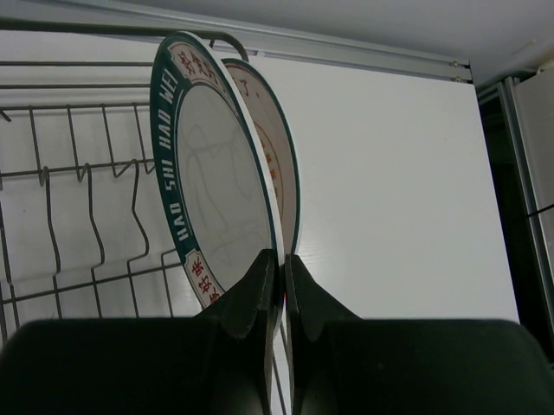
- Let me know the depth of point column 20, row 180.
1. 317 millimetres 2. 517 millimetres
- 1.
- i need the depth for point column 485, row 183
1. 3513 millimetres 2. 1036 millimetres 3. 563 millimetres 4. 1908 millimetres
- 3.
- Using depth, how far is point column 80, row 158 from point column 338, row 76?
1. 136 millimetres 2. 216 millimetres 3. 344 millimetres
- 3.
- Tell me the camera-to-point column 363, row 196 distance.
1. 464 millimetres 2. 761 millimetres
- 1.
